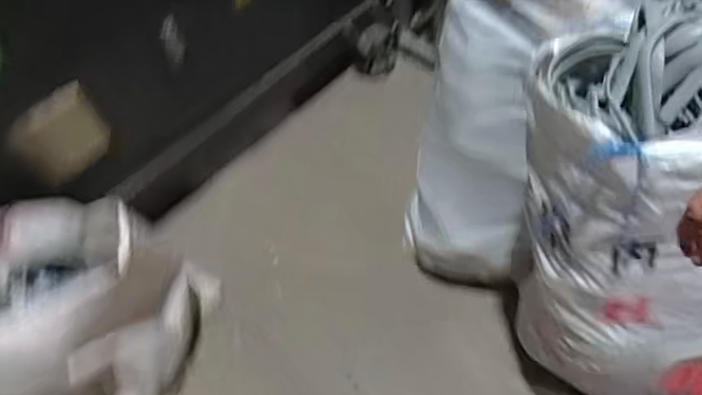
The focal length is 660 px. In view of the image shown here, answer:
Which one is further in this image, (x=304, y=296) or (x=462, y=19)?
(x=304, y=296)

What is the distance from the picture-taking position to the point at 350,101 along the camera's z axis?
1806mm

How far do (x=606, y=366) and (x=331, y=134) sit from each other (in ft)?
3.22

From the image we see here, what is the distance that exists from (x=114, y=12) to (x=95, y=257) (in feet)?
1.58

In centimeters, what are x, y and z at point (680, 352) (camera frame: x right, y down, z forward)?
(49.0, 22.8, 94.3)

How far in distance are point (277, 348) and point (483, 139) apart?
66.3cm

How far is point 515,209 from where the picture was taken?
121.0cm

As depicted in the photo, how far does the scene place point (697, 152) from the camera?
66.9 centimetres

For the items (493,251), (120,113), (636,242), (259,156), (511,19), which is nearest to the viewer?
(636,242)

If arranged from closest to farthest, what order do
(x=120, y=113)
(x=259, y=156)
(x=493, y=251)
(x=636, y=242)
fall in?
(x=636, y=242)
(x=493, y=251)
(x=120, y=113)
(x=259, y=156)

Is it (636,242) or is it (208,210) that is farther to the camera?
(208,210)

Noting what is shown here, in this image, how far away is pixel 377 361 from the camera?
147.4cm

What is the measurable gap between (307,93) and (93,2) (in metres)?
0.60

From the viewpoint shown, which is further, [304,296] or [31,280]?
[304,296]

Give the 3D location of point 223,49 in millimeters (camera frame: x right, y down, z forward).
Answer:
(-295, -359, 1604)

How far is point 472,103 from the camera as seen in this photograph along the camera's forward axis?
112.1cm

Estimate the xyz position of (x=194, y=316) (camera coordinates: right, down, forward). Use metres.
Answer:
(-0.311, 0.239, 1.451)

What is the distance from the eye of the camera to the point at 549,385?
1.28 metres

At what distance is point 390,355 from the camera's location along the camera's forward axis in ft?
4.87

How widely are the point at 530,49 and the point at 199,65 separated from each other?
0.85 m

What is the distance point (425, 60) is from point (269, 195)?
0.60 m

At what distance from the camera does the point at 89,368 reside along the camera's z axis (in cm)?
121.3

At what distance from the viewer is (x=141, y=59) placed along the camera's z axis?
1.48 metres
